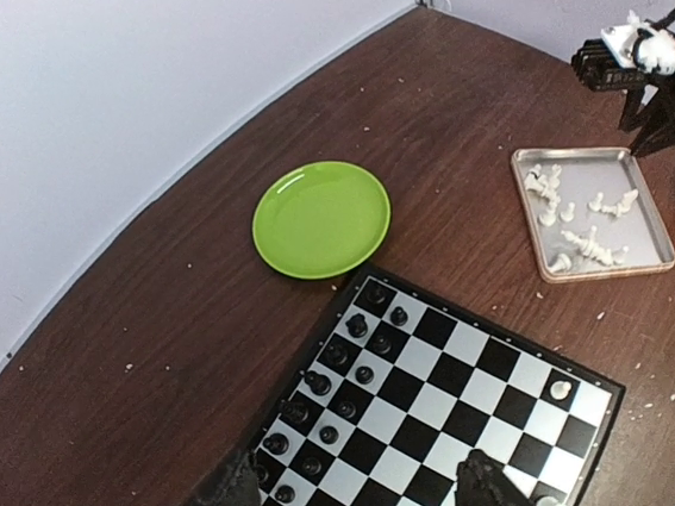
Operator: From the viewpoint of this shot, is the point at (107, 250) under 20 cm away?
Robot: No
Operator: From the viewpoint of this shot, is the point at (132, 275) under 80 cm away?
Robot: Yes
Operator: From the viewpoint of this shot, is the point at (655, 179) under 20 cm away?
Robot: No
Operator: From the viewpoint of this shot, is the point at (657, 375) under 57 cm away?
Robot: Yes
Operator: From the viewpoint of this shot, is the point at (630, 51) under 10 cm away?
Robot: No
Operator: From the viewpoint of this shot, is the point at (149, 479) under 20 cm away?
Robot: No
